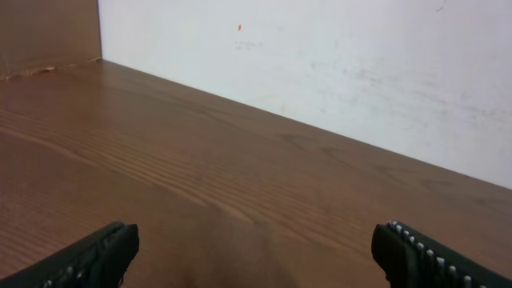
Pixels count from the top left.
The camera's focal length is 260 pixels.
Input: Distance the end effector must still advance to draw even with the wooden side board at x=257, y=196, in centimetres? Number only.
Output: 22.8
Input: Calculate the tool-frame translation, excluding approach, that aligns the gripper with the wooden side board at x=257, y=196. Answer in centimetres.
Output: left 0.1; down 15.6
